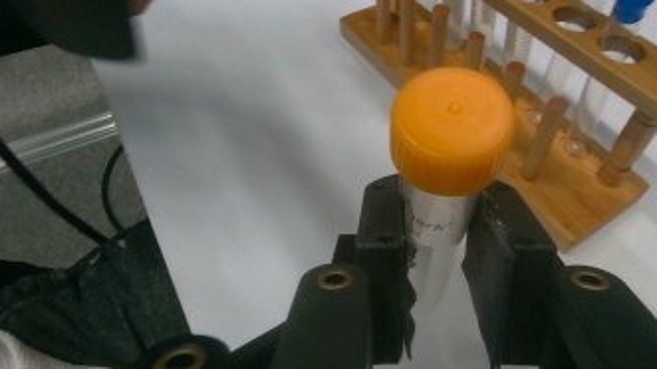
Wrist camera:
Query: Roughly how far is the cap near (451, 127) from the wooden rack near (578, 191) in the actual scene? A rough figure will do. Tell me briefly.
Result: Looks like 210 millimetres.
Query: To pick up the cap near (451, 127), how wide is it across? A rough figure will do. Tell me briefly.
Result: 16 millimetres or so.
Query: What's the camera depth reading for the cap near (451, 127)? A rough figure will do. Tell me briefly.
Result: The cap near (451, 127) sits about 56 millimetres away.
